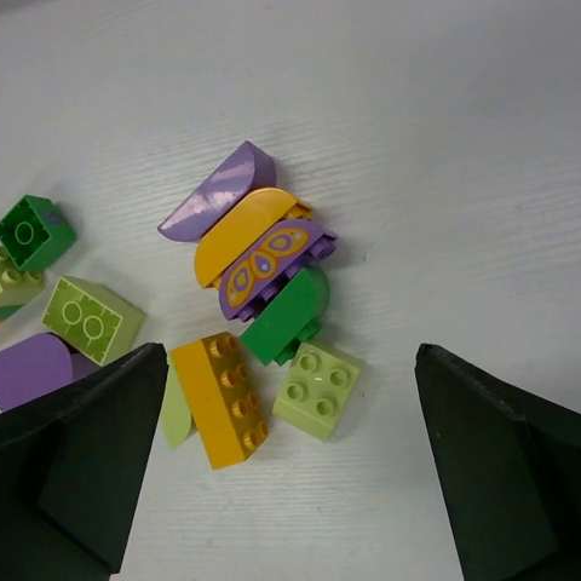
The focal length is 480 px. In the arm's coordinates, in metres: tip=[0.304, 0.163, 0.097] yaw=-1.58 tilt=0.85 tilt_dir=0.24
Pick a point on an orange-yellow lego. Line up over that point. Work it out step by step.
Orange-yellow lego: at (222, 398)
Spot straight below the gripper: (345, 322)
Offset right in the picture ≈ -0.055 m
Offset up in the picture ≈ -0.035 m
Picture right, in the arm's axes = (cos(yaw), sin(yaw)) = (cos(-1.58), sin(-1.58)) = (-0.009, -1.000)
Picture up, in the arm's axes = (-sin(yaw), cos(yaw)) = (1.000, -0.009)
Move = offset right × picture right + offset up × picture up = -0.055 × (-0.009, -1.000) + (-0.035) × (1.000, -0.009) = (-0.035, 0.055) m
Goal = tip + move = (0.304, 0.163) + (-0.035, 0.055) = (0.269, 0.218) m
Length of the move = √((-0.035)² + 0.055²) = 0.065 m
Lined up before the move (within 0.02 m)? 0.065 ≥ 0.02, so no
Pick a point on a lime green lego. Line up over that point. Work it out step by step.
Lime green lego: at (323, 374)
Spot straight below the gripper: (345, 322)
Offset right in the picture ≈ -0.008 m
Offset up in the picture ≈ -0.023 m
Picture right, in the arm's axes = (cos(yaw), sin(yaw)) = (cos(-1.58), sin(-1.58)) = (-0.009, -1.000)
Picture up, in the arm's axes = (-sin(yaw), cos(yaw)) = (1.000, -0.009)
Move = offset right × picture right + offset up × picture up = -0.008 × (-0.009, -1.000) + (-0.023) × (1.000, -0.009) = (-0.023, 0.008) m
Goal = tip + move = (0.304, 0.163) + (-0.023, 0.008) = (0.281, 0.171) m
Length of the move = √((-0.023)² + 0.008²) = 0.024 m
Lined up before the move (within 0.02 m)? 0.024 ≥ 0.02, so no
